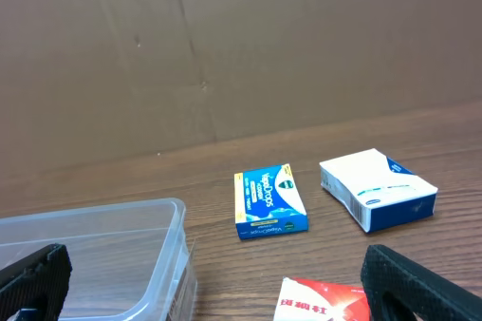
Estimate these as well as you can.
Depth comparison of the white box at pixel (378, 190) and the red box at pixel (324, 303): the farther is the white box.
Edge to edge, the blue box at pixel (270, 202) spans 7.8 centimetres.
